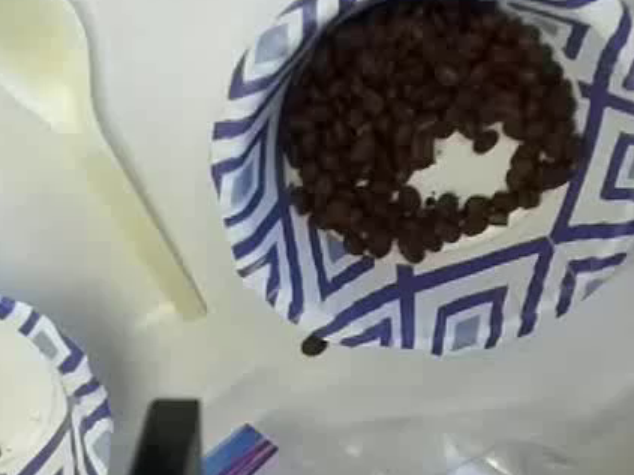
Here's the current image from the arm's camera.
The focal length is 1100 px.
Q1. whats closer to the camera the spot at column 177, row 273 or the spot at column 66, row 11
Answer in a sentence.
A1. Between the spot at column 177, row 273 and the spot at column 66, row 11, the one that comes first in depth is the spot at column 66, row 11.

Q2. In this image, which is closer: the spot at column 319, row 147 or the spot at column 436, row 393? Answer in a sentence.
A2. Comparing how far the spot at column 319, row 147 and the spot at column 436, row 393 are from the camera, the nearer is the spot at column 319, row 147.

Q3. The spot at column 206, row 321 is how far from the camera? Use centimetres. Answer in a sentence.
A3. In this image, the depth of the spot at column 206, row 321 is roughly 42.6 cm.

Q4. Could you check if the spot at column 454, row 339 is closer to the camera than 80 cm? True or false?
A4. true

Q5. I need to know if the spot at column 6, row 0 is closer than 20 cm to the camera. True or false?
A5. false

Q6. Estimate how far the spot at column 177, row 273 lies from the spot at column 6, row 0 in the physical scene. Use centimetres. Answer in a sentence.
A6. The distance of the spot at column 6, row 0 from the spot at column 177, row 273 is about 11.6 cm.

